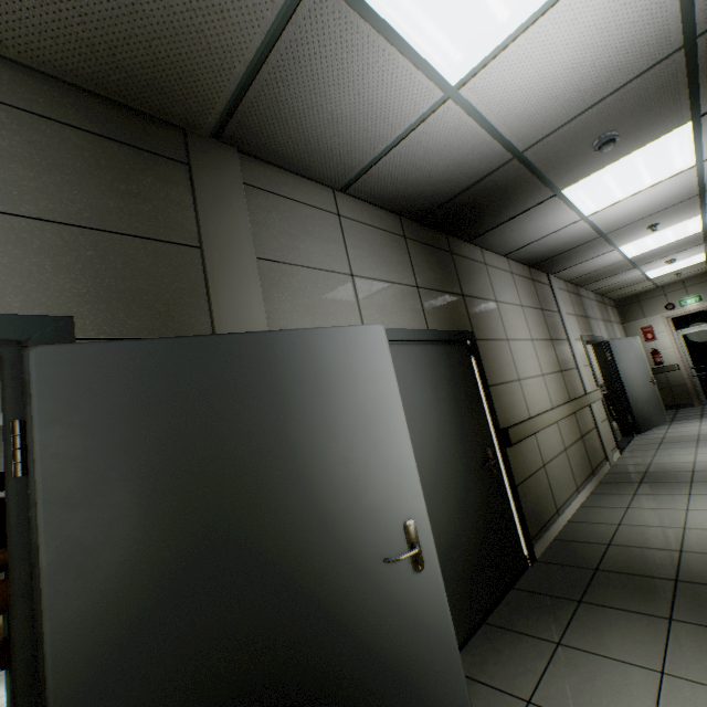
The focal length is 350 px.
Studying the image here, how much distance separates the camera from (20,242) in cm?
132

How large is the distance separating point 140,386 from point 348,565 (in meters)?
1.10

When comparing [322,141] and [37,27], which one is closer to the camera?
[37,27]

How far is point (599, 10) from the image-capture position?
5.74 ft

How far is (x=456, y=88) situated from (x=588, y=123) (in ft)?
3.97

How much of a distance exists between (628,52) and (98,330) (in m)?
3.12

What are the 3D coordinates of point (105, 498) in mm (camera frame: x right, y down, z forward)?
(-819, 480, 1168)

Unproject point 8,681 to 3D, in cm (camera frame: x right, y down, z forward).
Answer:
(-252, 239, 258)

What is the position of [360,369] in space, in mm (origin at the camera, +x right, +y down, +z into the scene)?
(36, 79, 1752)

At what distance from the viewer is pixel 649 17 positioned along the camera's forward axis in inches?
72.4

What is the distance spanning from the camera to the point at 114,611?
1.11m

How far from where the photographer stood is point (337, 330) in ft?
5.73

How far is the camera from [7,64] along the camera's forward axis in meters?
1.45

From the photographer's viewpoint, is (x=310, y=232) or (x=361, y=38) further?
(x=310, y=232)

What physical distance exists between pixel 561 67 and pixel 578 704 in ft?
11.1

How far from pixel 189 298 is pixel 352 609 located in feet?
5.09

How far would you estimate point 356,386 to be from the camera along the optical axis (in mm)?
1717

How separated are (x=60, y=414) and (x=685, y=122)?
4396 millimetres

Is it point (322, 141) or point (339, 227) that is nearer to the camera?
point (322, 141)

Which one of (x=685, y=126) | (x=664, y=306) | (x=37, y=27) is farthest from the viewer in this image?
(x=664, y=306)

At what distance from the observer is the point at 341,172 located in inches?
99.0

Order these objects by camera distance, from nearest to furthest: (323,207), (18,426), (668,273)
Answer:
(18,426) → (323,207) → (668,273)

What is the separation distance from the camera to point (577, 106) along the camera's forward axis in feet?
7.74
